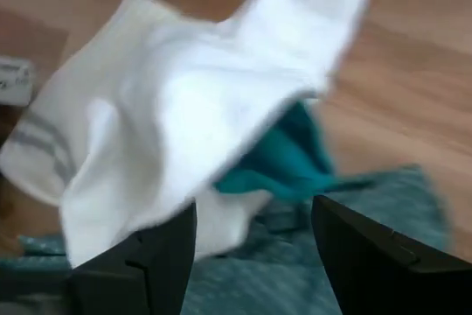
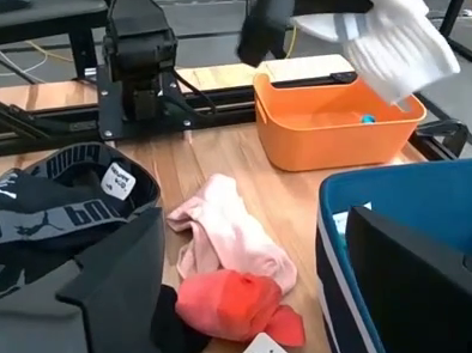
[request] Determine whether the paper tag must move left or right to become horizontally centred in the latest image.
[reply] right
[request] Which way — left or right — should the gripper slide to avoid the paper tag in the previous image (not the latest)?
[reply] right
